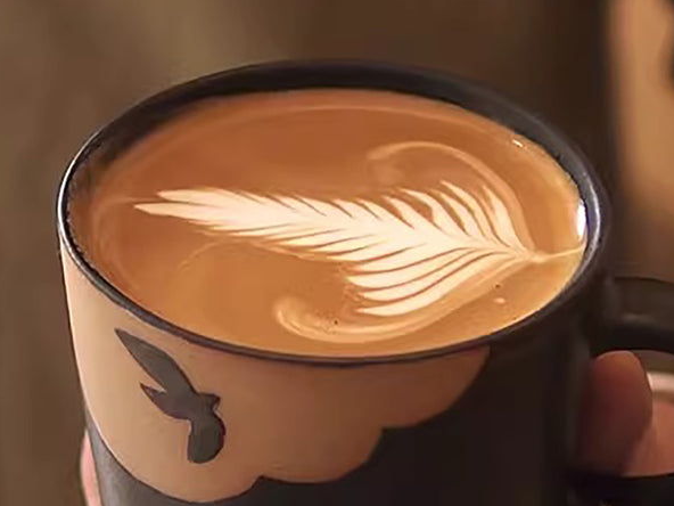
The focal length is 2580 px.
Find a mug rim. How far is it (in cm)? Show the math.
Location: (353, 82)
Endpoints: (67, 169), (605, 195)
Span in pixels = sqrt((605 - 67)**2 + (195 - 169)**2) = 539 px
Physical span ~ 8.9 cm
Depth = focal length * physical span / span in pixels = 2580 * 8.9 / 539 = 42.6 cm
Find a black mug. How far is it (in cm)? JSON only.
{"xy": [379, 453], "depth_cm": 38.6}
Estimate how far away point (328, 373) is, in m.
0.375
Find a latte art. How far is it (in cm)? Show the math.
Location: (334, 223)
Endpoints: (74, 217), (581, 227)
Span in pixels = sqrt((581 - 74)**2 + (227 - 217)**2) = 507 px
Physical span ~ 8.2 cm
Depth = focal length * physical span / span in pixels = 2580 * 8.2 / 507 = 41.7 cm
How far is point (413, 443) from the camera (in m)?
0.386
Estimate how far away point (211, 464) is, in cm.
39.2
